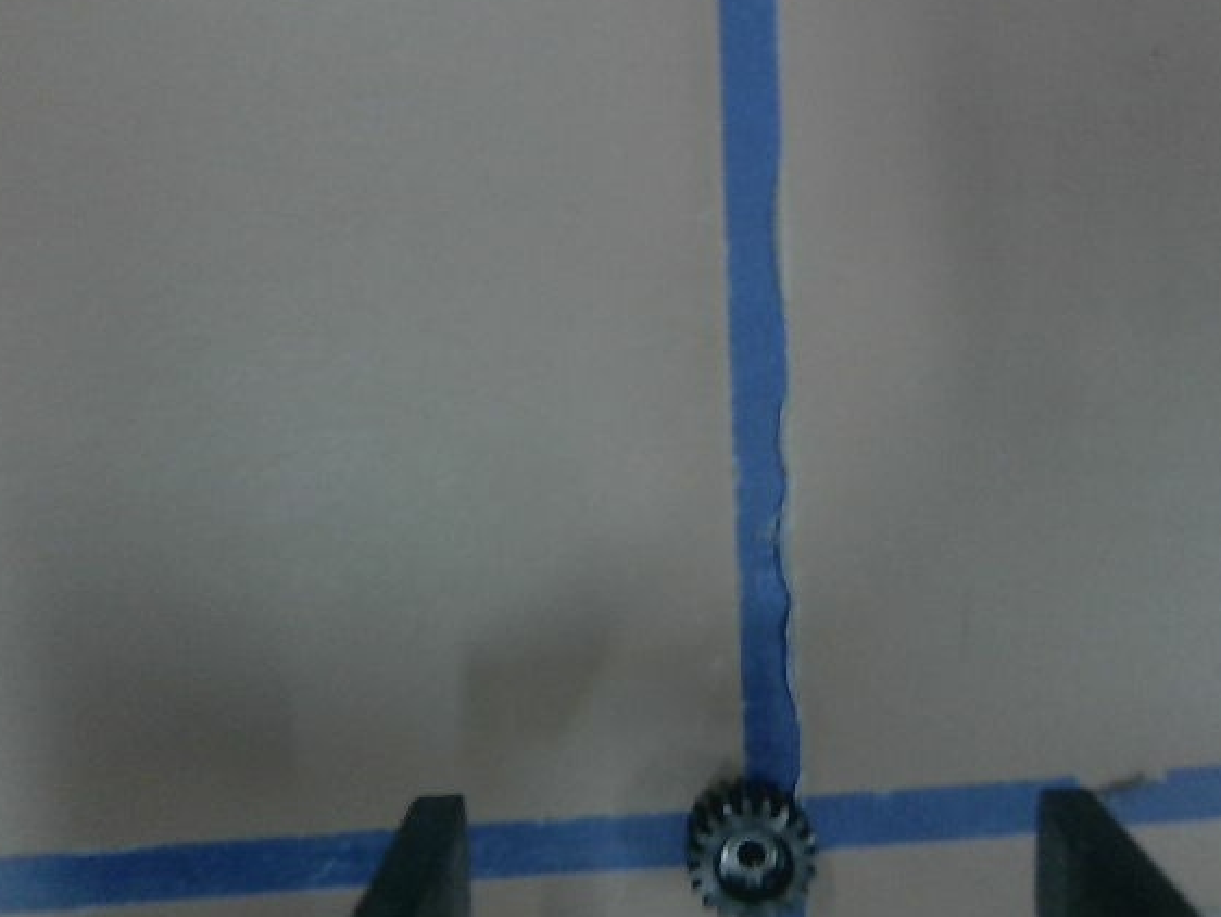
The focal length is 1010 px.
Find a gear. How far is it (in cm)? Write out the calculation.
Position in the image: (752, 844)
Endpoints: (687, 851), (813, 851)
Apparent span = 813 − 687 = 126 px
Actual span ≈ 2.2 cm
Distance from the camera = focal length × actual span ÷ apparent span = 1010 × 2.2 ÷ 126 = 17.6 cm
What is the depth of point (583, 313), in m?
0.17
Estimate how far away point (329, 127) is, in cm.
16.7
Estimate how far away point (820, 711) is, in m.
0.18
